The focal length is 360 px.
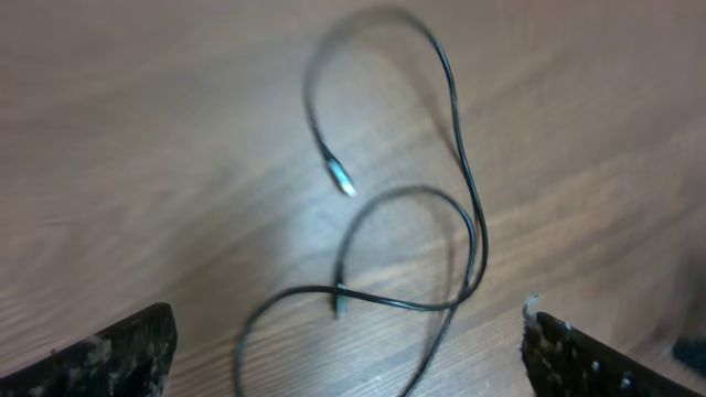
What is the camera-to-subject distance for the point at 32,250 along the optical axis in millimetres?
259

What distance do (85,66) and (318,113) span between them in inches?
7.24

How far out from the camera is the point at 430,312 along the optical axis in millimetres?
306

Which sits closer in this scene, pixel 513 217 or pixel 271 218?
pixel 271 218

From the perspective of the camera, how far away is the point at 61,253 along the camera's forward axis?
0.26m

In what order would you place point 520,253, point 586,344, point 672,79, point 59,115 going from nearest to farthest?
point 586,344, point 59,115, point 520,253, point 672,79

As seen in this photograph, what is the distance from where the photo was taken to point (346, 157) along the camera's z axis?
30.6cm

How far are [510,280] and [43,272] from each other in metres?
0.37

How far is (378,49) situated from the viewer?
321 mm

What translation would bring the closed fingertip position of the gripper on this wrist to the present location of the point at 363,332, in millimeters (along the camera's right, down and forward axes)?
(9, 76, 199)

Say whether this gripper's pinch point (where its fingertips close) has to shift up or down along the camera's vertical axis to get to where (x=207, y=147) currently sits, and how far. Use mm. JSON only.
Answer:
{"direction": "up", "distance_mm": 76}

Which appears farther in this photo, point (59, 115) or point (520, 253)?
point (520, 253)

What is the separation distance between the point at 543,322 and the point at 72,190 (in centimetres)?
31.7

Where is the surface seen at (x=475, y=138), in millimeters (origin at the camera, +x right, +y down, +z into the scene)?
(112, -56, 329)

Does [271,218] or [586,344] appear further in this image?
[271,218]

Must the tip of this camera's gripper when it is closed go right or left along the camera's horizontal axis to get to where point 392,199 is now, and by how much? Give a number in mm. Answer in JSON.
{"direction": "right", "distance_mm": 34}

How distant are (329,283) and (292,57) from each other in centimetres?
19.4

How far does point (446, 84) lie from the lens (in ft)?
1.08

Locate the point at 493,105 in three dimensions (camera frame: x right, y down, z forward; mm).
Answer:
(131, -89, 336)

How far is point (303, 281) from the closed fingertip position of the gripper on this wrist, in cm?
20.2

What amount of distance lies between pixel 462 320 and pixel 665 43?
14.49 inches

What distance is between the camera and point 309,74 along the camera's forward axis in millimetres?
307

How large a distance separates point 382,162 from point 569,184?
0.19 m

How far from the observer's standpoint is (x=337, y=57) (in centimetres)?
31.3

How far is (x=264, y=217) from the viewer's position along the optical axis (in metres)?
0.29

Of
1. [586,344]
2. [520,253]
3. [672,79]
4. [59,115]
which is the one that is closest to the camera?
[586,344]

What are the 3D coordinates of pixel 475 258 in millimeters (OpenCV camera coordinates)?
(108, 52, 318)
